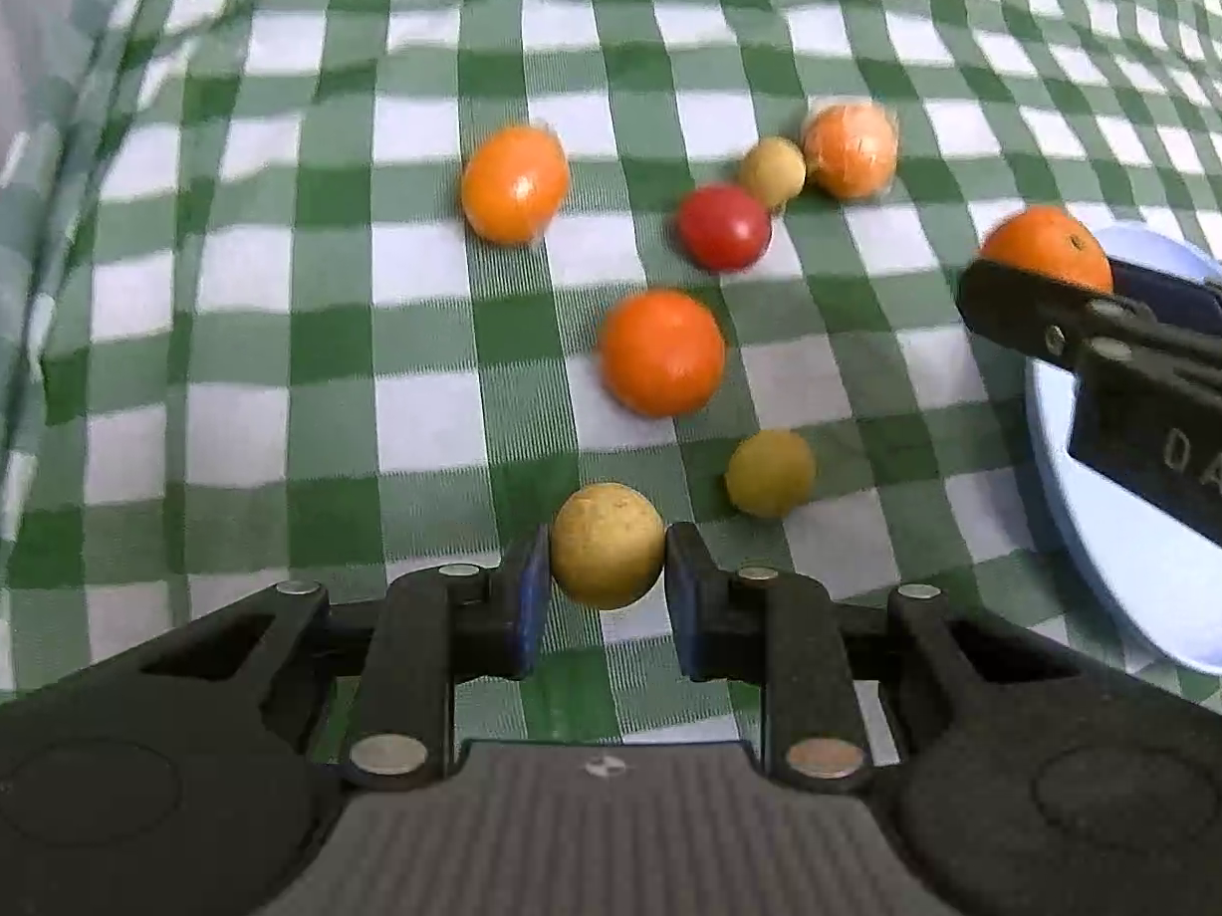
Which of these is closer to the viewer: the yellowish fruit at (x=607, y=542) or the red tomato at (x=722, y=227)? Answer: the yellowish fruit
Tell me if the red tomato at (x=722, y=227) is wider than 2 inches. (Y/N) Answer: N
How far is the plate at (x=1209, y=609) from where the picture was taken, in inches? Answer: 9 inches
Work out how far the tan round fruit at (x=772, y=173) is from the camera's viewpoint. Measure in inches. Answer: 11 inches
